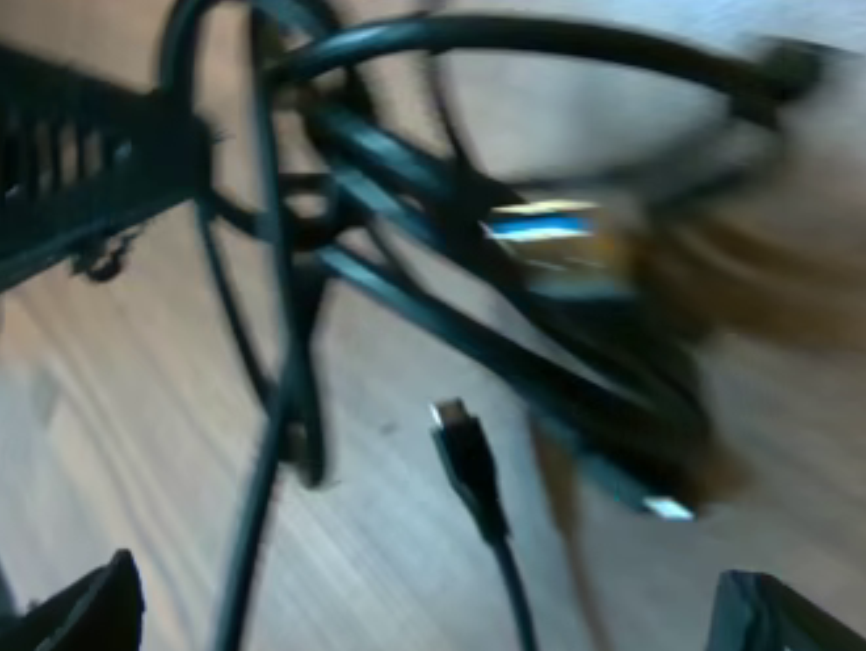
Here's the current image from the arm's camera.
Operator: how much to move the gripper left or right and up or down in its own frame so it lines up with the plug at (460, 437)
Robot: right: 0.6 cm, then down: 7.7 cm
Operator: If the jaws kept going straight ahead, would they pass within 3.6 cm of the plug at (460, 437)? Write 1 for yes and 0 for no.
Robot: 0
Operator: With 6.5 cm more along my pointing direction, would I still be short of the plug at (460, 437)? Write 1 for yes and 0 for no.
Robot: 1
